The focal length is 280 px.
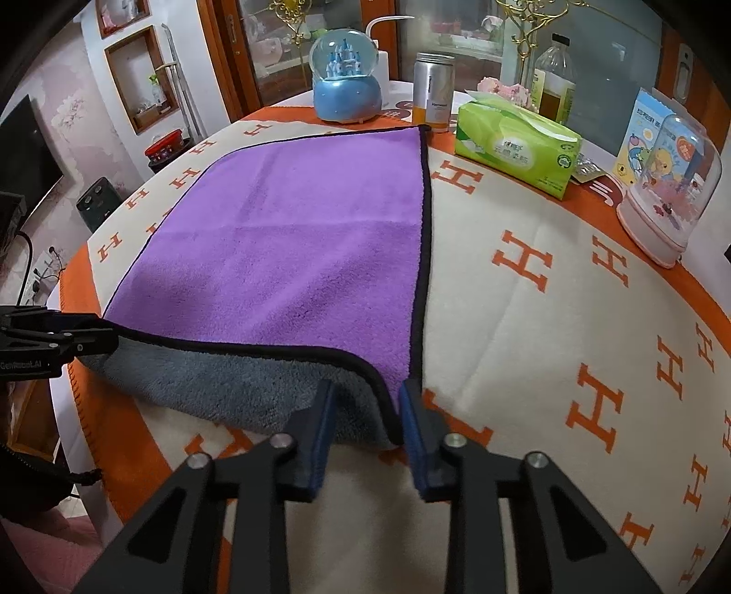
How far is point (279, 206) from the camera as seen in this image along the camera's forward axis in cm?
22.6

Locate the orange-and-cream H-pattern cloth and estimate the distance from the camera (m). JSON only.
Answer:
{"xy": [548, 329], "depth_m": 0.154}

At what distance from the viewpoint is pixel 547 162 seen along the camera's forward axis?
0.652 feet

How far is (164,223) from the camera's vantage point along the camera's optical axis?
0.24 meters

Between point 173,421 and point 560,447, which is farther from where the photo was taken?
point 173,421

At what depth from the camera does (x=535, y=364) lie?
0.14 metres

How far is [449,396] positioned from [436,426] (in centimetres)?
5.7

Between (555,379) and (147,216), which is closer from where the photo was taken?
(555,379)

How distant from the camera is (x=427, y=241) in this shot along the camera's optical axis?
0.19m

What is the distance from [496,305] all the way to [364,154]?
21.2cm

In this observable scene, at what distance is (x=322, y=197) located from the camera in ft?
0.75

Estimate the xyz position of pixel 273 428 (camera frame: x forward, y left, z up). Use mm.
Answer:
(127, 47, -58)

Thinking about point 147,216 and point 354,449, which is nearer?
point 354,449

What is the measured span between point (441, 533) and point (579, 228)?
0.896 ft

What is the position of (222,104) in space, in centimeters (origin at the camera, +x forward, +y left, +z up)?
(90.7, 67.7, 98.2)

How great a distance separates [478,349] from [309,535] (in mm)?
138

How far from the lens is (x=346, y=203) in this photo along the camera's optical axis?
8.67 inches

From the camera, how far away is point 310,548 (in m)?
0.10
